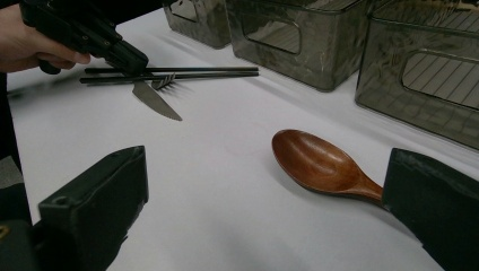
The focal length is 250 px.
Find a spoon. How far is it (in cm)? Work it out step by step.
Pixel: (320, 166)
Endpoints: (318, 192), (340, 149)
Span in the image = √((340 − 318)² + (192 − 149)²) = 48 px
Real span ≈ 3.4 cm
Depth = focal length × real span ÷ span in the image = 250 × 3.4 ÷ 48 = 17.7 cm
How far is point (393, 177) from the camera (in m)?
0.080
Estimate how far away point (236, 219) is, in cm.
16.2
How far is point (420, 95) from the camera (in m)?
0.178
